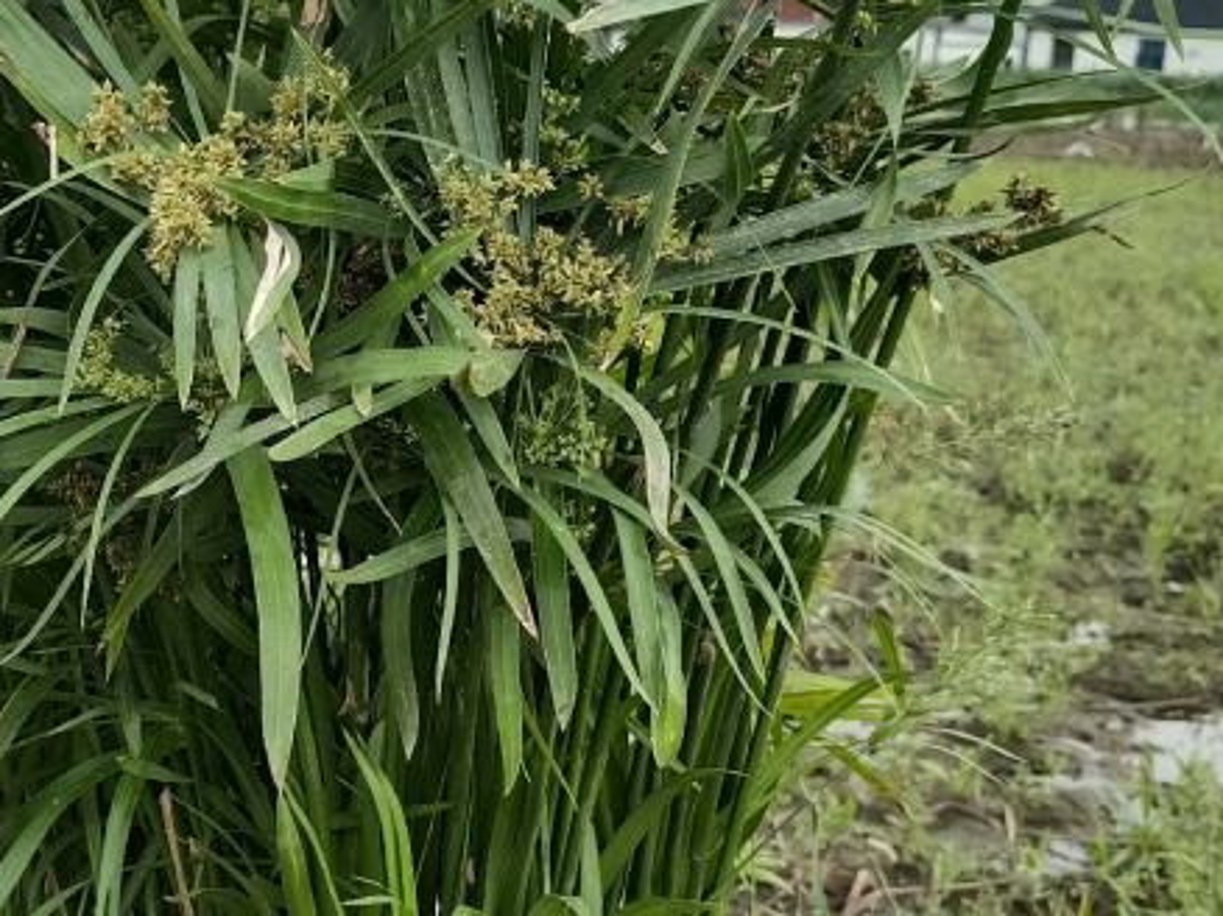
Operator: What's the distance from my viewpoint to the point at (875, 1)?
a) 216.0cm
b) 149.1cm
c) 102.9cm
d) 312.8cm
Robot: c
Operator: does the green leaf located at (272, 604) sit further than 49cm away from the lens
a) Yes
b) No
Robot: a
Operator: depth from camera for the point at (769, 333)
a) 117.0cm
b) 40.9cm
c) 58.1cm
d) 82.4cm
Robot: a
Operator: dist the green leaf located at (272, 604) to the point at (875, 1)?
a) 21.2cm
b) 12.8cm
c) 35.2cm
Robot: c
